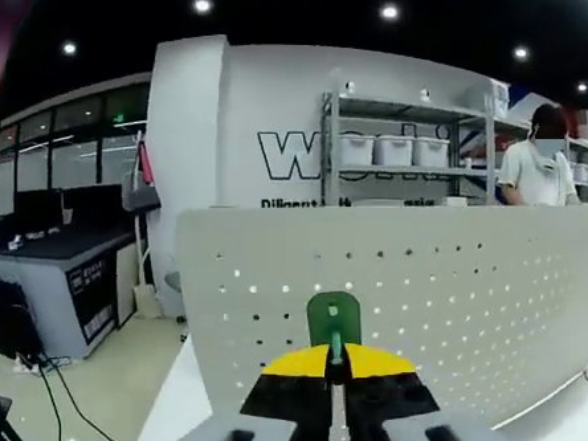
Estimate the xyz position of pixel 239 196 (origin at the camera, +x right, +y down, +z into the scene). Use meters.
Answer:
(-0.523, -0.222, 2.616)

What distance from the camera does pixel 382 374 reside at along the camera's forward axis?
79mm

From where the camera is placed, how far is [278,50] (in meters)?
2.456

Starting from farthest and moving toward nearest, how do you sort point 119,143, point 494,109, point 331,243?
point 119,143
point 494,109
point 331,243

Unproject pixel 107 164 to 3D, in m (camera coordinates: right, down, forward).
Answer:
(-2.348, -0.660, 2.885)

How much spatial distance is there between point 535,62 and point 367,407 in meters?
4.297

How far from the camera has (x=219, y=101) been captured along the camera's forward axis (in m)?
2.259

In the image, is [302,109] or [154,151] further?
[302,109]

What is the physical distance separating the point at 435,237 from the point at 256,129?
2531mm

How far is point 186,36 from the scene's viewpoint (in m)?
2.348

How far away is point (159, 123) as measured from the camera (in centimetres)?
222.7

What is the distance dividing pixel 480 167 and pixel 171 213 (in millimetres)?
3106

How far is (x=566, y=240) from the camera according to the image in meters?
0.226

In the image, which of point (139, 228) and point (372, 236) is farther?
point (139, 228)

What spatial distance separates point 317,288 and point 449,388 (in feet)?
0.705

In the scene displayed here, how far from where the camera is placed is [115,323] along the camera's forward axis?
1.916 metres

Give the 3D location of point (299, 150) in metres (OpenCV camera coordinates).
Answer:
(0.048, -0.660, 2.588)

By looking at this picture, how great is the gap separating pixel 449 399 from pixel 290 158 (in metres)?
2.487

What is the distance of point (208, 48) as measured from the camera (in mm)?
2168

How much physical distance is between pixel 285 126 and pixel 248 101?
448 mm

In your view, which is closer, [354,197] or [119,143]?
[354,197]

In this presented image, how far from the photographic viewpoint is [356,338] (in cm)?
11.7

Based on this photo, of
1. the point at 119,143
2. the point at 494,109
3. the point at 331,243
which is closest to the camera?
the point at 331,243
